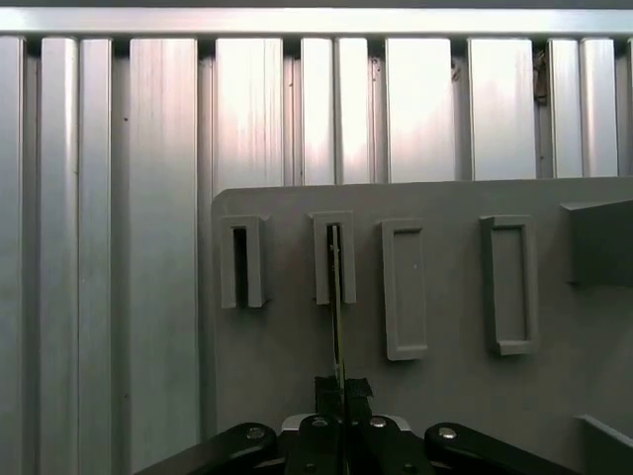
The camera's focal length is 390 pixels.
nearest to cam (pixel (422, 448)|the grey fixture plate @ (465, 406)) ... pixel (422, 448)
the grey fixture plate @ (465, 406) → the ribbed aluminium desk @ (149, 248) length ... 6.2 inches
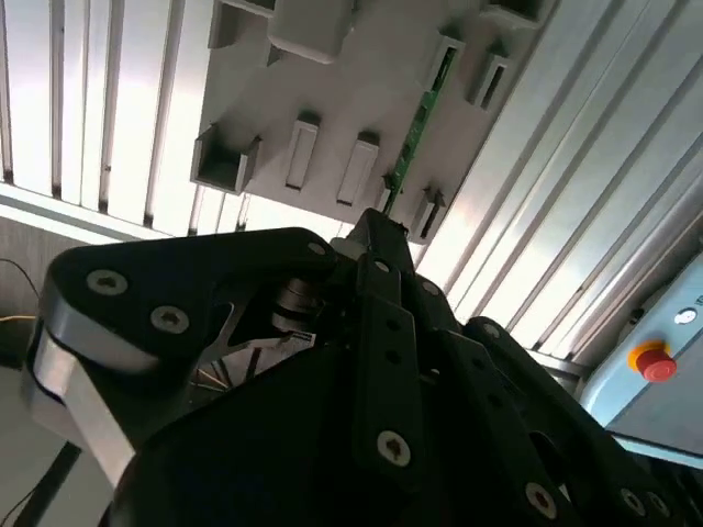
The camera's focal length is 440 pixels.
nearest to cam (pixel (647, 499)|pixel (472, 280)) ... pixel (647, 499)
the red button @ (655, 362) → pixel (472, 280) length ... 6.7 inches
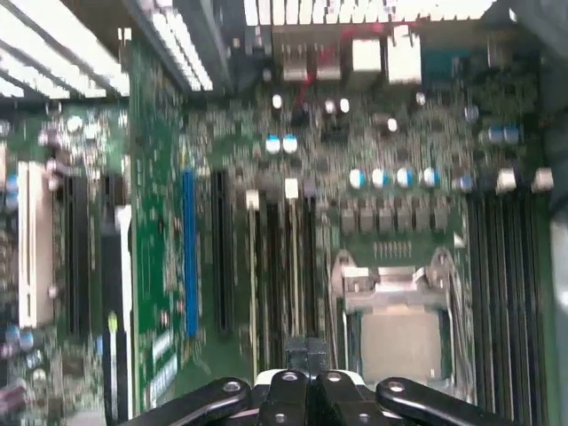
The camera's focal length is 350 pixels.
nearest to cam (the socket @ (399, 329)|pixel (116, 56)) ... pixel (116, 56)
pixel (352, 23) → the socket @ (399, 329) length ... 6.3 inches
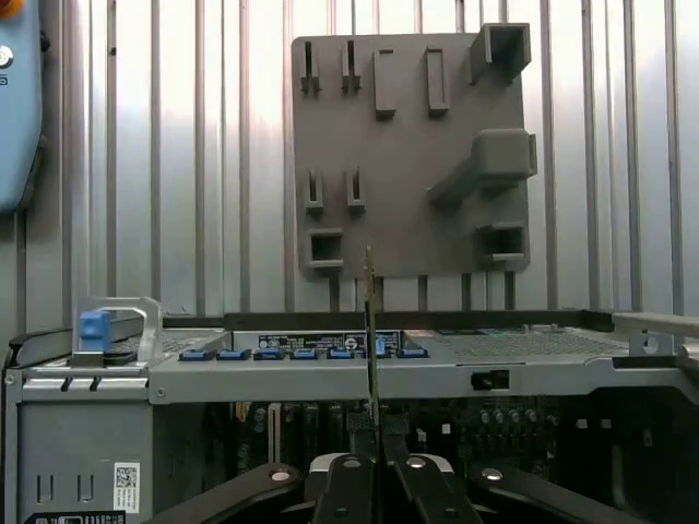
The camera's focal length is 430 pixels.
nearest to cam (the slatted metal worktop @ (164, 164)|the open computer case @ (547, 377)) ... the open computer case
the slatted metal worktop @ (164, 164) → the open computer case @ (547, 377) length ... 13.7 inches
